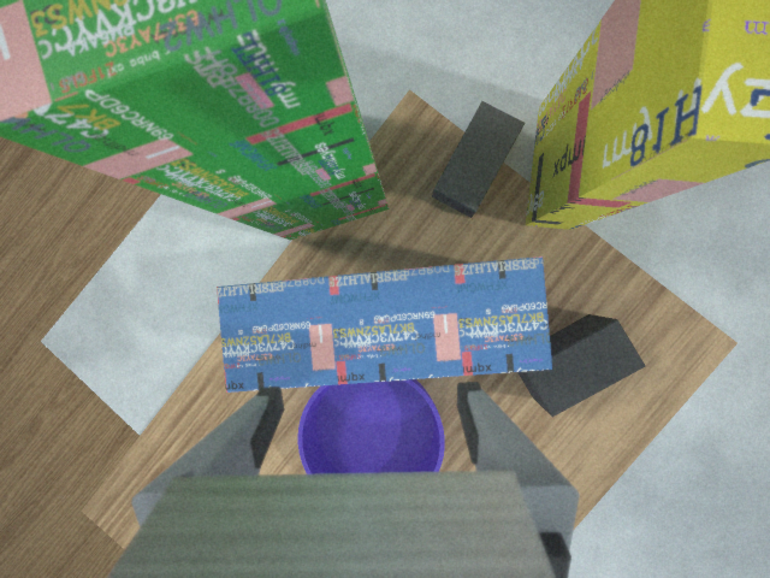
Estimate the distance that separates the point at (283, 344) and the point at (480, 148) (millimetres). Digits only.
186

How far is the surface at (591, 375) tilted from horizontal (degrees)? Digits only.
0

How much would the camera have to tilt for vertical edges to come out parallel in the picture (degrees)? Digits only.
86

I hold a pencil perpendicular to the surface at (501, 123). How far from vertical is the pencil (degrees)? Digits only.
0

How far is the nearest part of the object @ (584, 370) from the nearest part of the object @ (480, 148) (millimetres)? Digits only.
105

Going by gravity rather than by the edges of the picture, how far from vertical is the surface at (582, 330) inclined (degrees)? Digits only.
1

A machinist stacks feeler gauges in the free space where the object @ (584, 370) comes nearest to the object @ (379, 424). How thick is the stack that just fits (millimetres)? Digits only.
63

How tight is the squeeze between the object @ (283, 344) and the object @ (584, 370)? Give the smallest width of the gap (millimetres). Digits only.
17

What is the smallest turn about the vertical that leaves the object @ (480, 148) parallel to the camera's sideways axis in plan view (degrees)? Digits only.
61

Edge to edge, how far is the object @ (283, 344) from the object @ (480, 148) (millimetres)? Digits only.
38

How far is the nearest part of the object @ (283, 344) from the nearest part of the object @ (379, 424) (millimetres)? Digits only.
9

